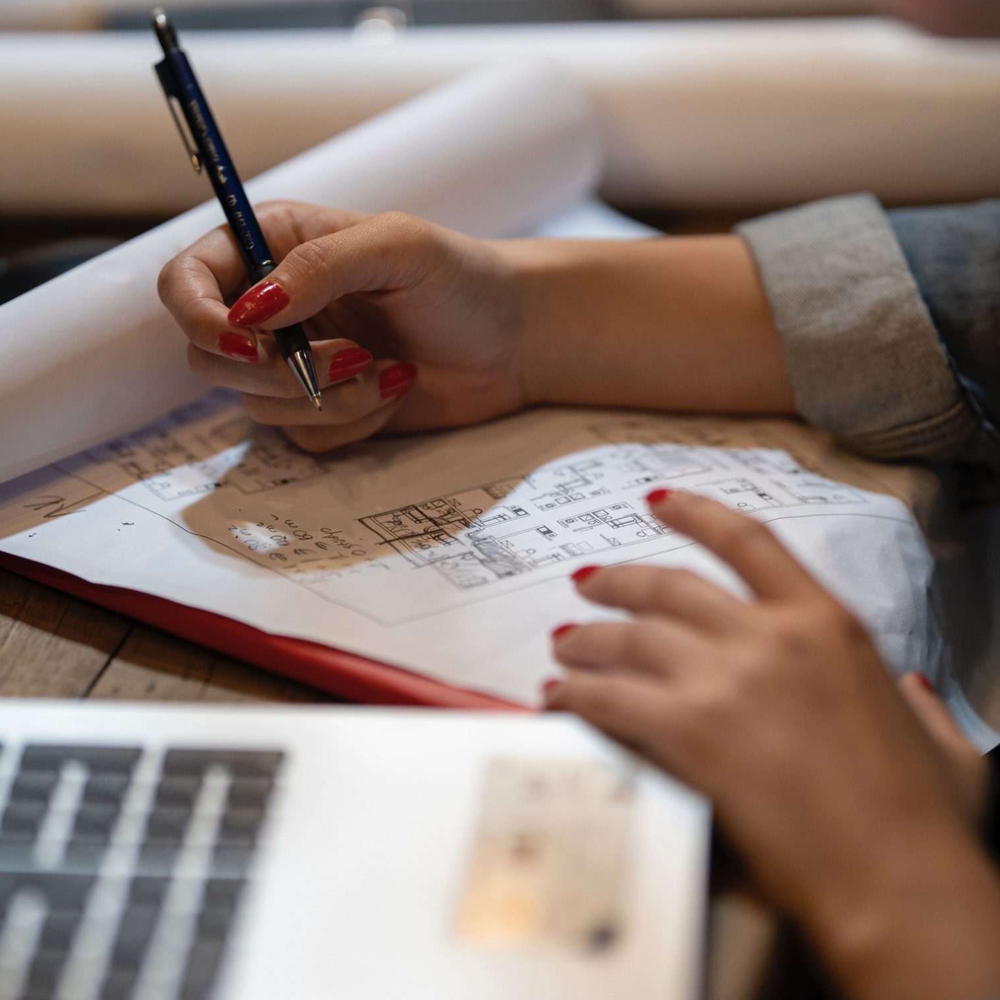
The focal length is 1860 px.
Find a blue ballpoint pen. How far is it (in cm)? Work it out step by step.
Pixel: (226, 188)
Opposite edges: (155, 11), (318, 406)
Apparent size = sqrt((318 - 155)**2 + (406 - 11)**2) = 427 px
Real size ~ 15.0 cm
Depth = focal length * real size / apparent size = 1860 * 15.0 / 427 = 65.3 cm
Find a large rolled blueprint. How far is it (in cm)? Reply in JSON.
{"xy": [342, 81], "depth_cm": 85.1}
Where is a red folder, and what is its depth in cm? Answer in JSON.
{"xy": [253, 642], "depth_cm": 55.4}
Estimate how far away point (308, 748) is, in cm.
50.2
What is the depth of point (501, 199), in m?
0.784
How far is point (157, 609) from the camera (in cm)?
57.4
